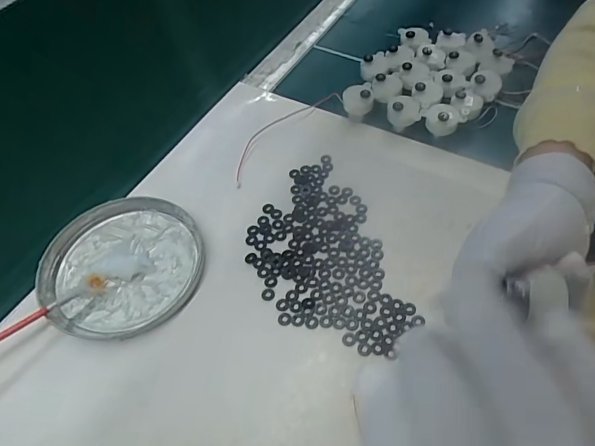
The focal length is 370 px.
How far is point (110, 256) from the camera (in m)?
0.30
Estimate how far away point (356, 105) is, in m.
0.38
